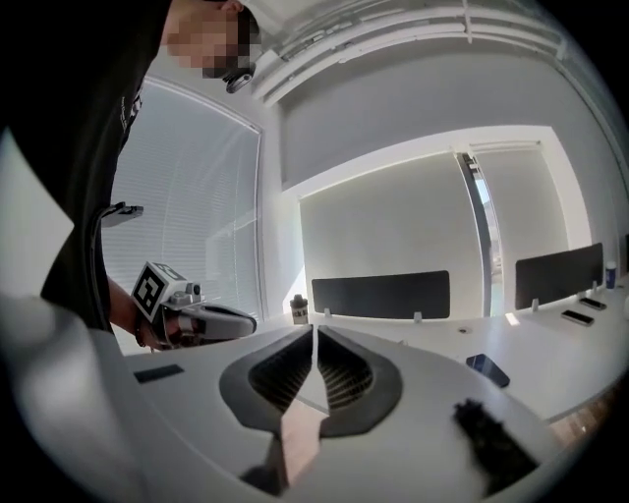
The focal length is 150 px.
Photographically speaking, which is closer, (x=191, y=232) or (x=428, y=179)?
(x=191, y=232)

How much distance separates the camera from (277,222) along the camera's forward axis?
1186 millimetres

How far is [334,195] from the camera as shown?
1.173m

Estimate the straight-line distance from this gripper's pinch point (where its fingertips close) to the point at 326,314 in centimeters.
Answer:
90.2

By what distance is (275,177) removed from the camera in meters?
1.234

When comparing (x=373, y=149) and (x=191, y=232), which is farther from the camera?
(x=373, y=149)

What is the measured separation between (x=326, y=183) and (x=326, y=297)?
0.908 metres

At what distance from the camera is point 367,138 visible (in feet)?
2.910

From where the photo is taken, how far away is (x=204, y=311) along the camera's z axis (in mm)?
172

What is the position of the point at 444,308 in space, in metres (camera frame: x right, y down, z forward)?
(0.624, 0.284, 0.557)

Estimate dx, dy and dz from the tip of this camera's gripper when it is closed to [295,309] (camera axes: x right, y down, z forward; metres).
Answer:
(-0.090, 0.225, 0.553)

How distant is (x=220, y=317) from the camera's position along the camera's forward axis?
6.56 inches

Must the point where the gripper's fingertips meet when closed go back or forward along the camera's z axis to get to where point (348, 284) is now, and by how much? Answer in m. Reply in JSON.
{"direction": "forward", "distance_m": 0.758}

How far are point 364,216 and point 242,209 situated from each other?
87.0cm

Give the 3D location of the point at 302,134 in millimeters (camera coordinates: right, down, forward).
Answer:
(-138, -1164, 1252)

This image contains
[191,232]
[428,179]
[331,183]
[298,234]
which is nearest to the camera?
[191,232]

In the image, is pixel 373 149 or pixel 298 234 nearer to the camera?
pixel 373 149

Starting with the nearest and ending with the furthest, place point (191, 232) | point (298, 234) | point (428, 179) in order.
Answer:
point (191, 232) < point (428, 179) < point (298, 234)

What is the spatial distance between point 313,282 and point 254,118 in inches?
63.61

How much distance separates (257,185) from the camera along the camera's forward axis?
1.082 m

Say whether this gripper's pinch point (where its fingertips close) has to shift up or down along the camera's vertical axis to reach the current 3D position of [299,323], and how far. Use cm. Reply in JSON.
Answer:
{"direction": "down", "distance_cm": 29.3}

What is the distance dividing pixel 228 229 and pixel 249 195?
1.038ft

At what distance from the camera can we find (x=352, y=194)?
1089 mm

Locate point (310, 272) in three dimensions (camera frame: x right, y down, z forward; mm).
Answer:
(-51, 188, 1241)

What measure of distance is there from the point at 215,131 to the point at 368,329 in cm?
167.3

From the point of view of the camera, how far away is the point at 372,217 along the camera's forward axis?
3.254 ft

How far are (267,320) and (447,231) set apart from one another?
1304mm
